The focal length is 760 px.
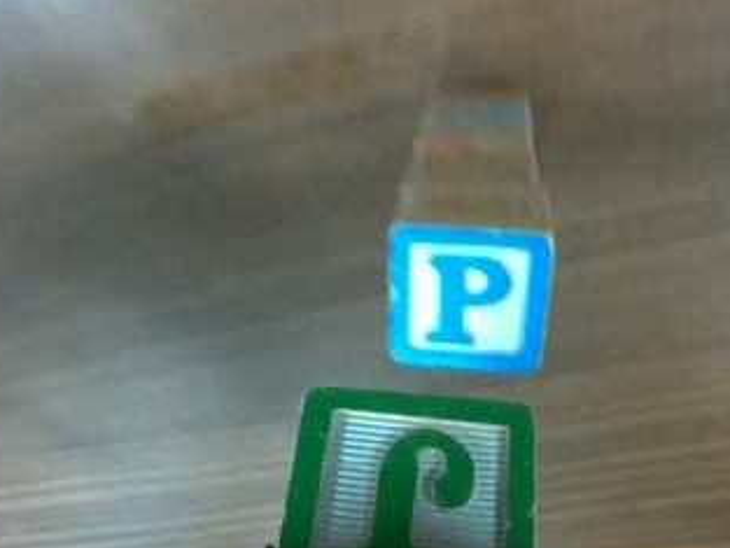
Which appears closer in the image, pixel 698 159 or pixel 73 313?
pixel 698 159

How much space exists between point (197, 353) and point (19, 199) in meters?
0.087

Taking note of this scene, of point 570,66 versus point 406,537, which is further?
point 570,66

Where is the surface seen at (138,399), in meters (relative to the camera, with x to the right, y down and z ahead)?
(-0.095, 0.053, 0.320)

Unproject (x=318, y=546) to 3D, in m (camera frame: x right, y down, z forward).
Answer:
(-0.006, 0.034, 0.093)

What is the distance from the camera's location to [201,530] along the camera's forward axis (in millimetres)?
348

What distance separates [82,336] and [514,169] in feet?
0.688

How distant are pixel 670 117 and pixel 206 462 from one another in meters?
0.231

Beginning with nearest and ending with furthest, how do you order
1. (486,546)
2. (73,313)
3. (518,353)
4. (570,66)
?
(486,546) < (518,353) < (570,66) < (73,313)

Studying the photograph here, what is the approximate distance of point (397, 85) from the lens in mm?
248

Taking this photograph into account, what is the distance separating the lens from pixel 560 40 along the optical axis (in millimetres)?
234

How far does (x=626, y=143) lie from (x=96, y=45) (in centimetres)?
17.7

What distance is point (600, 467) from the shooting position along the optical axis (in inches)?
11.71

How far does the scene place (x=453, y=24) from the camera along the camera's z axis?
238mm

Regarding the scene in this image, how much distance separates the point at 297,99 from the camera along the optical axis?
10.07 inches

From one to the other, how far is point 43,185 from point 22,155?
1.2cm

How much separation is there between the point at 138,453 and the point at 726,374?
0.245m

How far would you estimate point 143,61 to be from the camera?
0.259m

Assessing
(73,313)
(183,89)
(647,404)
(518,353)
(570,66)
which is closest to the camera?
(518,353)

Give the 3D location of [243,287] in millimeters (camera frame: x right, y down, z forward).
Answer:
(-45, 6, 289)

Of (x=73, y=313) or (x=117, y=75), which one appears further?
(x=73, y=313)

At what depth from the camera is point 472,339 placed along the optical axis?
0.143 meters

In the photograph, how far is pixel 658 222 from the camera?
0.252 m
